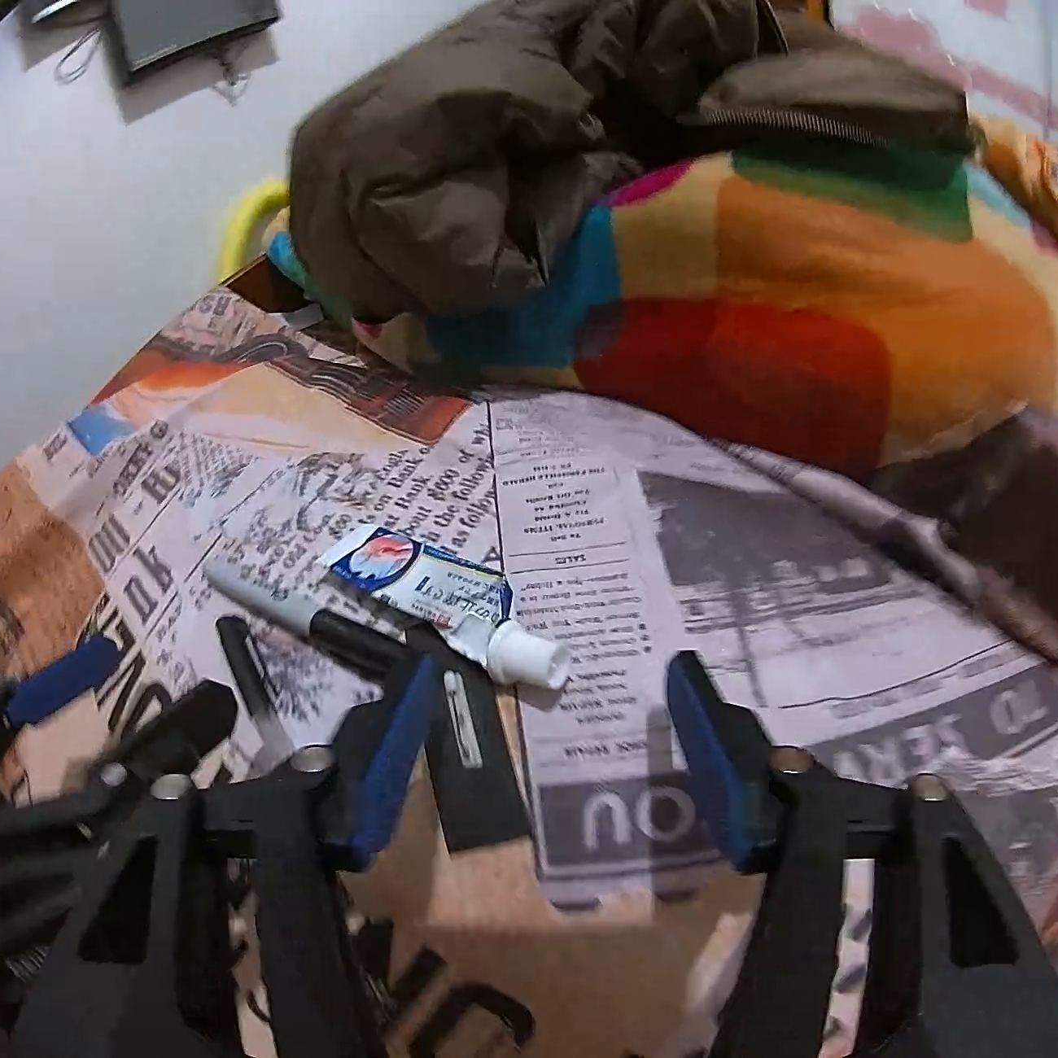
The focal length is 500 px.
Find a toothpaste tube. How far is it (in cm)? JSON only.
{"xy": [467, 601], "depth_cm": 15.3}
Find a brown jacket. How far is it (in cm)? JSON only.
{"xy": [439, 181], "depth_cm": 17.2}
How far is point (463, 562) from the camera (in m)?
0.164
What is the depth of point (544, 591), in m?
0.165
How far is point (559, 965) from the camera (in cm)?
9.7
